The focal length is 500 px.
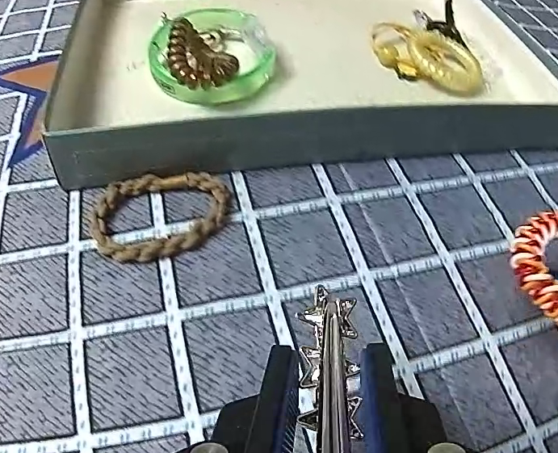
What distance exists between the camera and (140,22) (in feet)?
1.072

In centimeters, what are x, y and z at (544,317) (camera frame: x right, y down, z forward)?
(11.5, 4.0, 19.2)

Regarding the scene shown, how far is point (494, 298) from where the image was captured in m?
0.198

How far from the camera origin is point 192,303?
0.190 metres

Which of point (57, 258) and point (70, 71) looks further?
point (70, 71)

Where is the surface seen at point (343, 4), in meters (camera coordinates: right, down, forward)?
(0.048, -0.175, 0.363)

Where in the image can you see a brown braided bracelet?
[161,217]

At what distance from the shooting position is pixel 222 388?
169 mm

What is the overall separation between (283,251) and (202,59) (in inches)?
4.62

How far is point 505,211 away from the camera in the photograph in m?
0.231

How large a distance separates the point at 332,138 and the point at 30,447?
0.602 feet

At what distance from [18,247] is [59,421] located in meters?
0.083

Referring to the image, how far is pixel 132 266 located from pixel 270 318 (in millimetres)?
61

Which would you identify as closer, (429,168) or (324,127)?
(324,127)

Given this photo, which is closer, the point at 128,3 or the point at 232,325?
the point at 232,325

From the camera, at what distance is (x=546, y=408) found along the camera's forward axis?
0.165 m

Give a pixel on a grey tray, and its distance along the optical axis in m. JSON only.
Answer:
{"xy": [325, 144], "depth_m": 0.233}

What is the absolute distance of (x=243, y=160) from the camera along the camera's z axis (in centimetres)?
23.1

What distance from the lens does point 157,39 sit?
0.891 feet
